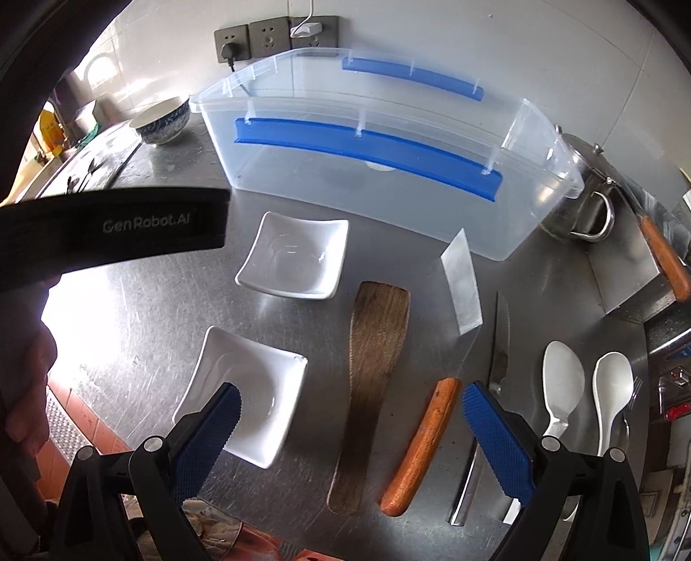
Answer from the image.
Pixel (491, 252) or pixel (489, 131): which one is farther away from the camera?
pixel (489, 131)
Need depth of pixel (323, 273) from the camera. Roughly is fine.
25 cm
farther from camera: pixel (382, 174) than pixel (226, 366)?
yes
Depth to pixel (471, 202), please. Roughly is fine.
23 cm
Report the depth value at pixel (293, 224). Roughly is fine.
27 cm
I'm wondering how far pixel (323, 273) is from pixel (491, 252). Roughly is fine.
18 cm
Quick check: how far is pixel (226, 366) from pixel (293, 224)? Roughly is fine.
15 cm
